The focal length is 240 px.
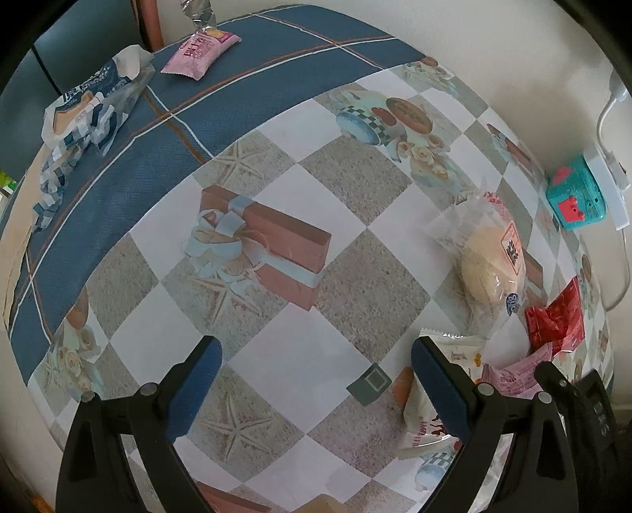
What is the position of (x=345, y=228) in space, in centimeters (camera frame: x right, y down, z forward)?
(1.9, -2.7, 15.4)

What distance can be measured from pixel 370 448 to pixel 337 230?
149mm

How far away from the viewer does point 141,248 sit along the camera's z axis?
0.132 metres

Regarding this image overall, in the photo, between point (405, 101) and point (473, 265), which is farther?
point (405, 101)

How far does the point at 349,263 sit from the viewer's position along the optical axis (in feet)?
0.492

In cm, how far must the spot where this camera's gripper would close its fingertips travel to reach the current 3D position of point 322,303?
2.0

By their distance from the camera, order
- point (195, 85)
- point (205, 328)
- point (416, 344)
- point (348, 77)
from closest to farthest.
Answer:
point (416, 344)
point (205, 328)
point (195, 85)
point (348, 77)

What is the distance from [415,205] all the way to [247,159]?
0.127 metres

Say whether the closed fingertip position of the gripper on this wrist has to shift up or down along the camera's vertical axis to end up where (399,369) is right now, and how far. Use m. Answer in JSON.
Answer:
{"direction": "down", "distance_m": 0.029}

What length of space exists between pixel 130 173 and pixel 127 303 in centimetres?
10.4

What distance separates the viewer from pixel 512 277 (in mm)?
121

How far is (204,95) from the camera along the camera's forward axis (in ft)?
0.539

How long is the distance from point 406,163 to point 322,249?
104 mm

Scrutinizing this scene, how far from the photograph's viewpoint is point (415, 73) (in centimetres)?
21.1

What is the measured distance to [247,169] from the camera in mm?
154

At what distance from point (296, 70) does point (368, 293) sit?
227 millimetres

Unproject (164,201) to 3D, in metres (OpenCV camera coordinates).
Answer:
(-0.105, -0.048, 0.141)

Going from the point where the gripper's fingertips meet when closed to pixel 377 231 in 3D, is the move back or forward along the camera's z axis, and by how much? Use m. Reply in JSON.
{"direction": "forward", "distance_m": 0.026}

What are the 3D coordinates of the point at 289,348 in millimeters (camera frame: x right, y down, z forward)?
(-15, 45, 135)

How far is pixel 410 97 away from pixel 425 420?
0.291 metres

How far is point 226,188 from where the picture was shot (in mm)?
149

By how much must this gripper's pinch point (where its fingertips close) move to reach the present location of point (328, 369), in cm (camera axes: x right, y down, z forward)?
(0.8, 2.4, 0.5)

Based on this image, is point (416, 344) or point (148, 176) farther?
point (148, 176)

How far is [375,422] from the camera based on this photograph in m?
0.131

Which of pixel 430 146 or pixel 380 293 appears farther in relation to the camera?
pixel 430 146

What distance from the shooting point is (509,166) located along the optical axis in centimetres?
20.3

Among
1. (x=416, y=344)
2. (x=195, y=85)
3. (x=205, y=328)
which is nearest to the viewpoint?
(x=416, y=344)
